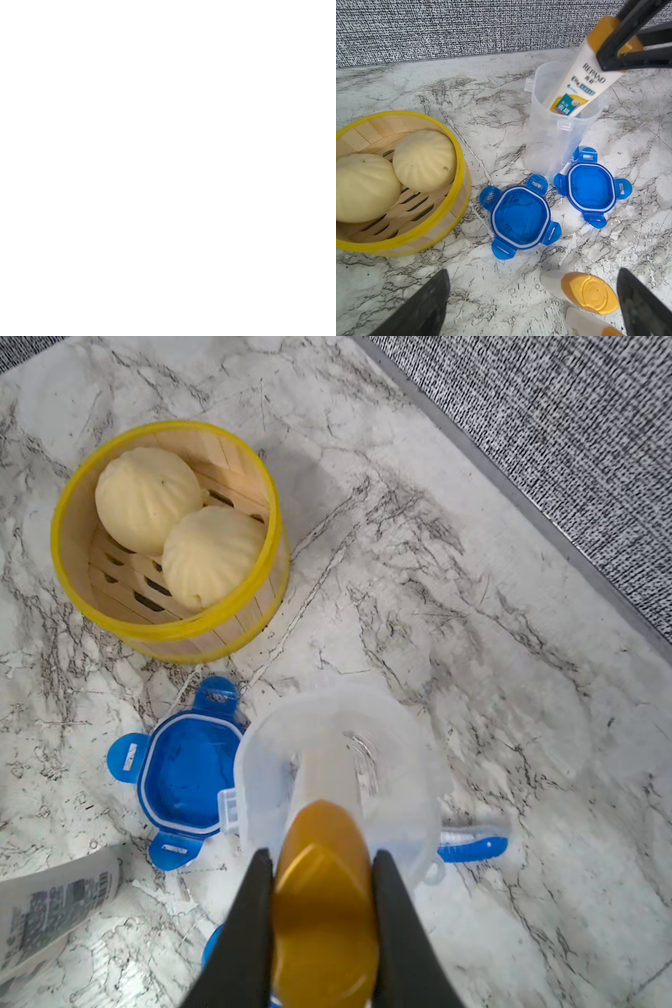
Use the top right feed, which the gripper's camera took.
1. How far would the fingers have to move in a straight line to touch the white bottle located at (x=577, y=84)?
~15.0 centimeters
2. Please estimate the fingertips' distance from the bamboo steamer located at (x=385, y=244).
~16.3 centimeters
